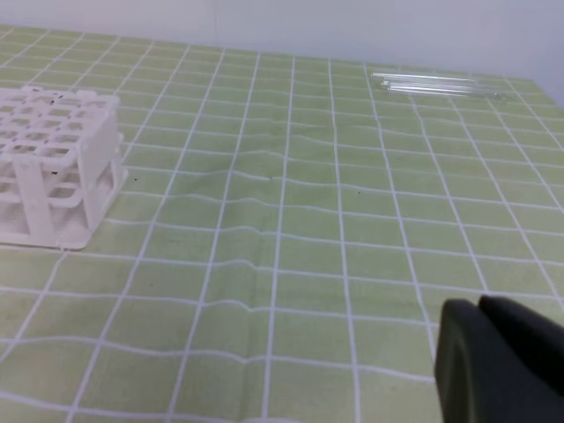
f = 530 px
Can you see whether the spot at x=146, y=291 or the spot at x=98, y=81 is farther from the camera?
spot at x=98, y=81
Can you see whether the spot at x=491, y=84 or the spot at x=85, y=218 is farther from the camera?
spot at x=491, y=84
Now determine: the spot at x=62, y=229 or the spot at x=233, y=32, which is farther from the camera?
spot at x=233, y=32
